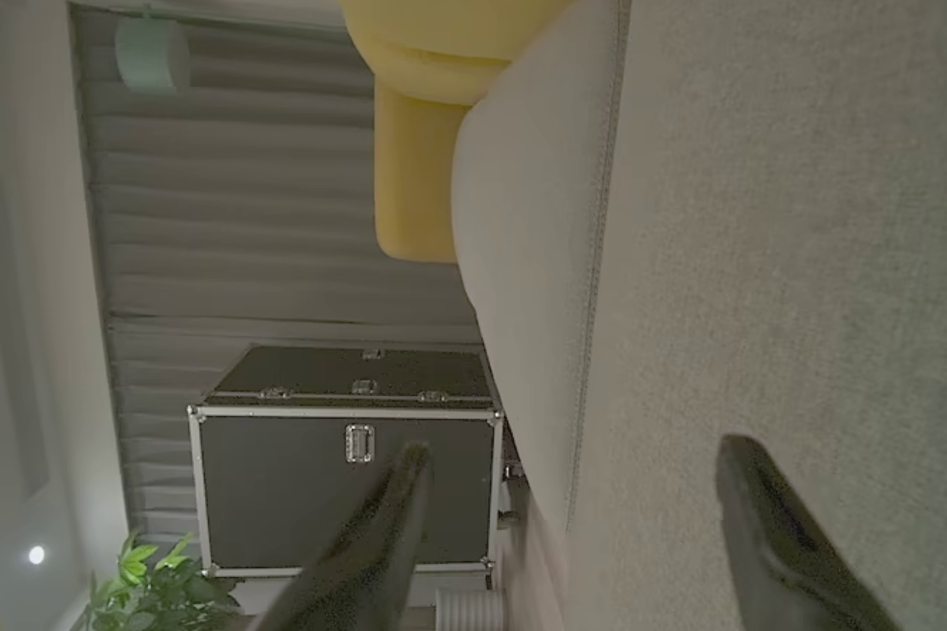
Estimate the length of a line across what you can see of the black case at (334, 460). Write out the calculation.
Actual span: about 115.0 cm
Edge pixels: (192, 460), (500, 460)
Apparent span = 500 - 192 = 308 px
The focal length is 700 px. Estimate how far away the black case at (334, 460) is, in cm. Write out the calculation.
Distance = focal length * actual span / apparent span = 700 * 115.0 / 308 = 261.4 cm
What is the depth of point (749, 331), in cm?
20.5
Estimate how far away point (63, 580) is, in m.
3.660
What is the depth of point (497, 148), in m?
1.089
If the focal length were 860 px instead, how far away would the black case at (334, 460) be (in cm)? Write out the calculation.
Distance = focal length * actual span / apparent span = 860 * 115.0 / 308 = 321.1 cm
